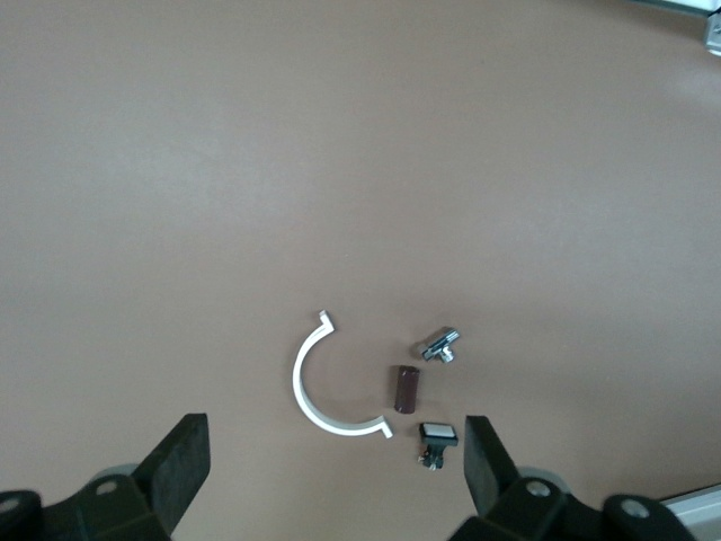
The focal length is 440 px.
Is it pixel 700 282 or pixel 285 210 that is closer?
pixel 285 210

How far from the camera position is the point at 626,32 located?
1.965 feet

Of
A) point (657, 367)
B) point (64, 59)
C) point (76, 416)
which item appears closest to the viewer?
point (64, 59)

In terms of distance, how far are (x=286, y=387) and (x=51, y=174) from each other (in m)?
0.422

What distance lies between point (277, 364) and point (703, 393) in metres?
0.639

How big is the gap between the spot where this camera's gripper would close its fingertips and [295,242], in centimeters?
45.4

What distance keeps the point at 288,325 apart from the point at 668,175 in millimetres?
582

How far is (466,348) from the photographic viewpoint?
2.055ft

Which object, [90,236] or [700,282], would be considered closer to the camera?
[90,236]

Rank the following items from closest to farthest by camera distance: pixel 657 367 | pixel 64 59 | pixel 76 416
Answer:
pixel 64 59 < pixel 76 416 < pixel 657 367

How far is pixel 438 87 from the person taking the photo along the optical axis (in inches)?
23.25

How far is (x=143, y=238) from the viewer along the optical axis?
1.918ft

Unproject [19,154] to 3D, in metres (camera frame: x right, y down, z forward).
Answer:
(-0.449, -0.157, 0.565)

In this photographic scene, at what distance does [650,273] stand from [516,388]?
258 mm

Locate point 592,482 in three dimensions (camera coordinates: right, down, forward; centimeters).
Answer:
(34.7, 31.6, 65.8)

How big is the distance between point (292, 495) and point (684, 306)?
64.0 centimetres

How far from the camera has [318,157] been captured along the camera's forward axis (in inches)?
23.17

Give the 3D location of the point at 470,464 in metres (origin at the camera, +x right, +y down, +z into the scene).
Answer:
(0.034, 0.061, 0.141)

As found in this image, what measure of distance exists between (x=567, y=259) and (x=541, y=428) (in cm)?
25.3

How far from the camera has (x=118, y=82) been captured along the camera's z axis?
564mm

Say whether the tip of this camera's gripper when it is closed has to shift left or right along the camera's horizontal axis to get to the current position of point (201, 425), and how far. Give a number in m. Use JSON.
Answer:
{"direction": "left", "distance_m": 0.044}

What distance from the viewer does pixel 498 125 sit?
23.63 inches

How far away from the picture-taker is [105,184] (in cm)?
57.5

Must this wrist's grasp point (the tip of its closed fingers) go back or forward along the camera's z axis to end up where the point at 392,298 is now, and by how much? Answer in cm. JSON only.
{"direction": "forward", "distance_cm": 44.9}

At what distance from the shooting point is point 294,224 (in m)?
0.595

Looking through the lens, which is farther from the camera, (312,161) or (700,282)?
(700,282)

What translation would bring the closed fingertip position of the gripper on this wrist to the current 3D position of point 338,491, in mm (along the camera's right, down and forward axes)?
(-27, 254, 471)
